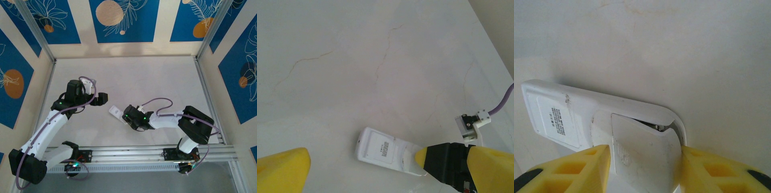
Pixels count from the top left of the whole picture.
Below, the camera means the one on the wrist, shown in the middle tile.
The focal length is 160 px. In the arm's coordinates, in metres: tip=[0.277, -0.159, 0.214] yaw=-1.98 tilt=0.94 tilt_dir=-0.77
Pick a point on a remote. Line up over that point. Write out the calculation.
Remote: at (382, 148)
Going straight down, the gripper lands at: (337, 161)
Error right in the picture ≈ 0.074 m
Error up in the picture ≈ 0.021 m
Picture right, in the arm's axes = (cos(yaw), sin(yaw)) = (cos(-1.98), sin(-1.98)) = (-0.398, -0.917)
Picture up, in the arm's axes = (-sin(yaw), cos(yaw)) = (0.917, -0.398)
Move = error right × picture right + error up × picture up = 0.074 × (-0.398, -0.917) + 0.021 × (0.917, -0.398) = (-0.010, -0.076) m
New position = tip + move = (0.277, -0.159) + (-0.010, -0.076) = (0.267, -0.235) m
Length of the move = √((-0.010)² + (-0.076)²) = 0.077 m
Lined up to begin with (within 0.02 m)? 0.077 ≥ 0.02, so no
